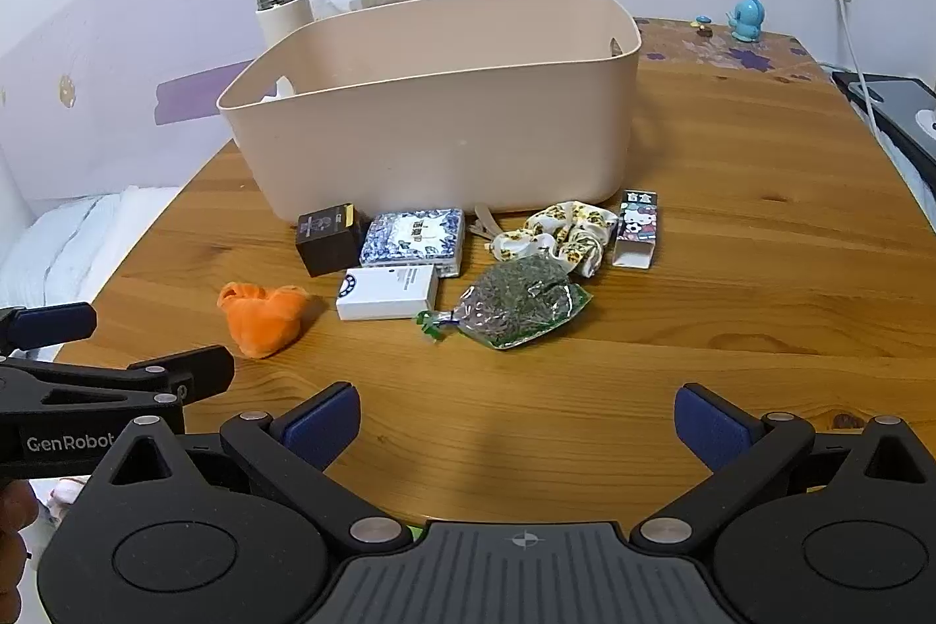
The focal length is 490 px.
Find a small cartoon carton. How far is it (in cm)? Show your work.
Position in the image: (637, 230)
Edge pixels: (617, 227), (657, 232)
Span in the image = sqrt((657 - 617)**2 + (232 - 227)**2) = 40 px
Real span ~ 2.5 cm
Depth = focal length * real span / span in the image = 490 * 2.5 / 40 = 30.6 cm
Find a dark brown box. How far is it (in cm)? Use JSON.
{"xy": [327, 240], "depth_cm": 30.6}
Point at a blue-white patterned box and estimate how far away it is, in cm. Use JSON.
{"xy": [416, 240], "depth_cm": 30.6}
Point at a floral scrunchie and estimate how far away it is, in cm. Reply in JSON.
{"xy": [567, 233], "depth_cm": 30.7}
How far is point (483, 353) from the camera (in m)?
0.27
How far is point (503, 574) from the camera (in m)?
0.05
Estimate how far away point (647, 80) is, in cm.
51.1
